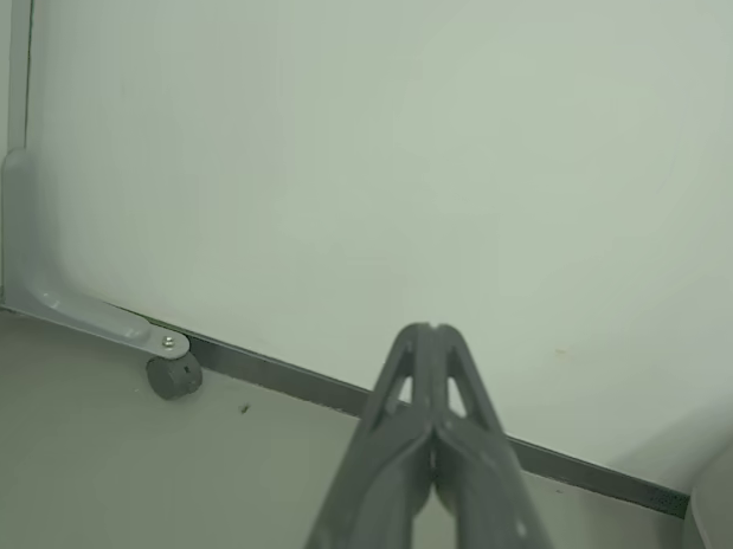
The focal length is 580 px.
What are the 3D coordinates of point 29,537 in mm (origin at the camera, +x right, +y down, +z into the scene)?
(-318, 249, 548)

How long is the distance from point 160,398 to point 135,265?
0.165 meters

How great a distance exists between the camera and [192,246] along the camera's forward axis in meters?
0.697

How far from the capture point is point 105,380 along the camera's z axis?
72.5cm

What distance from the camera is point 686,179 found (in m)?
0.567

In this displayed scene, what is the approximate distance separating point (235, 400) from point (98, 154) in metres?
0.331

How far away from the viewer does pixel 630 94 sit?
53.7 centimetres

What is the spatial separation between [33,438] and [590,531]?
0.700 m

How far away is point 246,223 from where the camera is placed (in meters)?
0.672

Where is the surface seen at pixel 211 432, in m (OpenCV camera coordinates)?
(-0.188, 0.193, 0.710)

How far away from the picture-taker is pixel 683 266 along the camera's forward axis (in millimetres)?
615

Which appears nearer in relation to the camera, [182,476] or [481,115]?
[481,115]

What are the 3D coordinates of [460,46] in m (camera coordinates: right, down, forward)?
(0.087, -0.209, 0.543)

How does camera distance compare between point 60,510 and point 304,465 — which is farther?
point 304,465

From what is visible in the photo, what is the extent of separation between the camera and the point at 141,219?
2.258 ft

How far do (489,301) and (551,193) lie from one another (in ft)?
0.484

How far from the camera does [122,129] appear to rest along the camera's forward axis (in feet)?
2.087

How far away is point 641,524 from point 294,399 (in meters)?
0.539

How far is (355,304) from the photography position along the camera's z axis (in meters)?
0.707

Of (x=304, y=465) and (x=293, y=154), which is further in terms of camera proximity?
(x=304, y=465)

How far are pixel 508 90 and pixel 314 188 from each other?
0.224 metres
